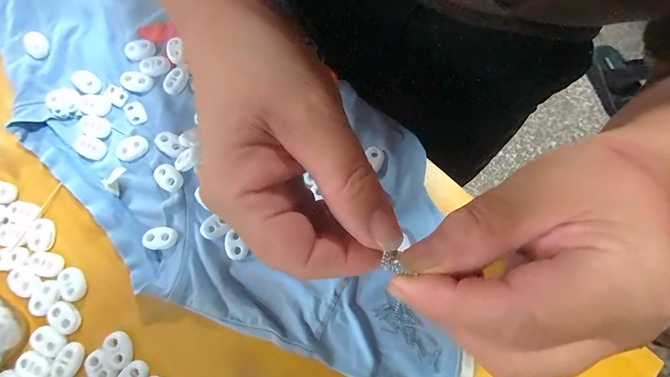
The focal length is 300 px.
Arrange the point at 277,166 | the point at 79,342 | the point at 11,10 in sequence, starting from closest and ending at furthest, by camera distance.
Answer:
the point at 277,166 < the point at 79,342 < the point at 11,10

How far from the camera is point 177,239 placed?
20.6 centimetres

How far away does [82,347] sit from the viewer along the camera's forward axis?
193 millimetres

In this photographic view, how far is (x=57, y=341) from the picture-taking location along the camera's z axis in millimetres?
193

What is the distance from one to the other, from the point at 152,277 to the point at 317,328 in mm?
116

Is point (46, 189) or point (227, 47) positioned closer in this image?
point (227, 47)

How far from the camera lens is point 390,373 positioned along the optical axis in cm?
19.2

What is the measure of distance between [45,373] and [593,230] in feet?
0.966

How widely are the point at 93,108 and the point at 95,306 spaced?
0.141 m

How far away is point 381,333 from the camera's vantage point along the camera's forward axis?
196 mm

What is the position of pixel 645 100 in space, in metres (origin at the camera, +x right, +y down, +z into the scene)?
(0.225, -0.064, 0.218)

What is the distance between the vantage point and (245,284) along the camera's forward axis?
200 millimetres

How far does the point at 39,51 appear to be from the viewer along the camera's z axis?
238 millimetres

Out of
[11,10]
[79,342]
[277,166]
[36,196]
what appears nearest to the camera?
[277,166]

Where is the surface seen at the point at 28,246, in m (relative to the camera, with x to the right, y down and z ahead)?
(-0.212, 0.040, 0.208)

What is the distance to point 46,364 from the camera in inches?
7.40

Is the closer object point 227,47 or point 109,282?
point 227,47

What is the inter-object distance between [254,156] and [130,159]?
17.0cm

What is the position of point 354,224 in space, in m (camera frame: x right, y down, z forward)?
(0.007, 0.013, 0.111)

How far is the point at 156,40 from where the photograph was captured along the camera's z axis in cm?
24.2

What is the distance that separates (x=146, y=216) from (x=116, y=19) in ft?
0.547

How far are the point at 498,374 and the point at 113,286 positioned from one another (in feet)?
0.770

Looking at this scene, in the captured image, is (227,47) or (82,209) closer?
(227,47)
